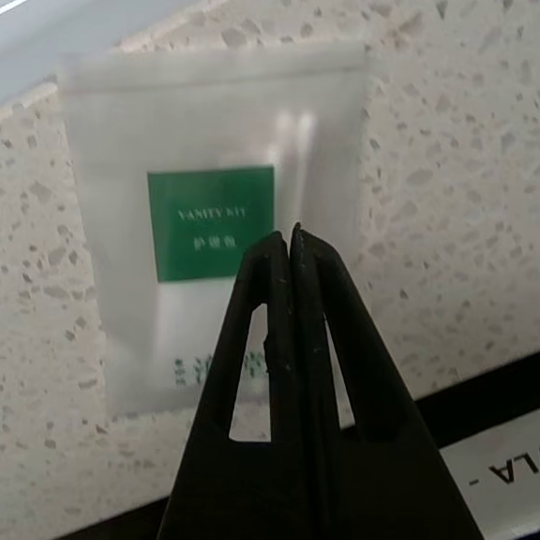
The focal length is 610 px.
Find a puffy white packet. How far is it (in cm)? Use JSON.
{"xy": [215, 134], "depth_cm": 13.9}
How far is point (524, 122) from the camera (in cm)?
14.6
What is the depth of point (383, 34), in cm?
13.5
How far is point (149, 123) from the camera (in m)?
0.138
